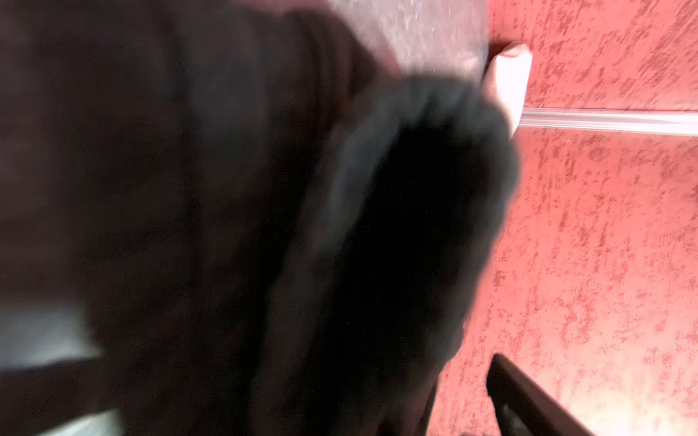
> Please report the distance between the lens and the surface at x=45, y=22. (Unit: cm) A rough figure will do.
That's 5cm.
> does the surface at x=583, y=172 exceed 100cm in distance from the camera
No.
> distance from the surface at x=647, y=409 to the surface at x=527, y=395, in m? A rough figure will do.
That's roughly 0.83m.
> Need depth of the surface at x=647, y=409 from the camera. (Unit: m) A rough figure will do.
0.57m, roughly.
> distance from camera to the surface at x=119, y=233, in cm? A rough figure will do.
7cm.
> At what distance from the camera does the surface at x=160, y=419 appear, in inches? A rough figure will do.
It's roughly 3in from the lens.
